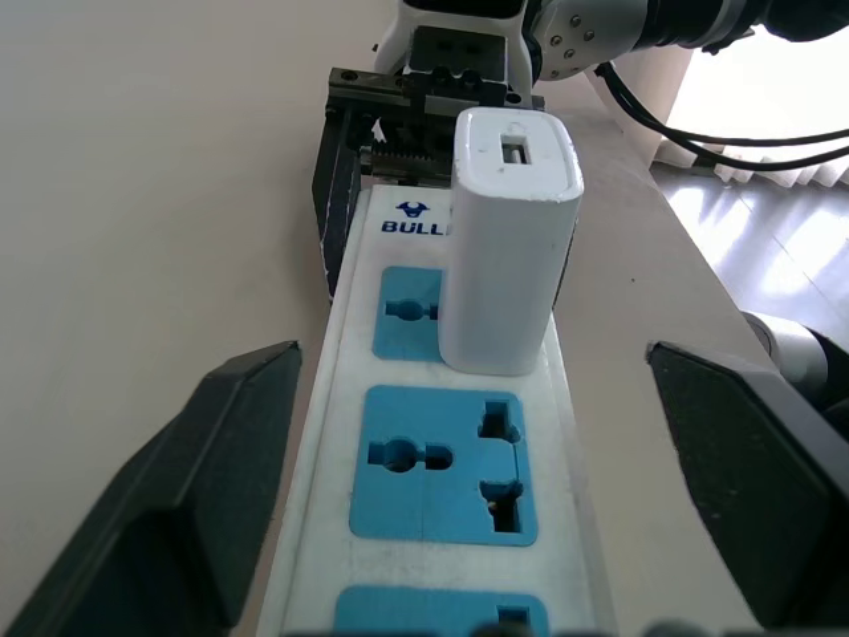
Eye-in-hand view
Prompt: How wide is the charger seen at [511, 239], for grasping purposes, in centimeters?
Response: 2.0 centimeters

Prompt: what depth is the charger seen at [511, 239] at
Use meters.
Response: 0.087 meters

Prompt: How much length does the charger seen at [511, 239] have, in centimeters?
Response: 5.2 centimeters

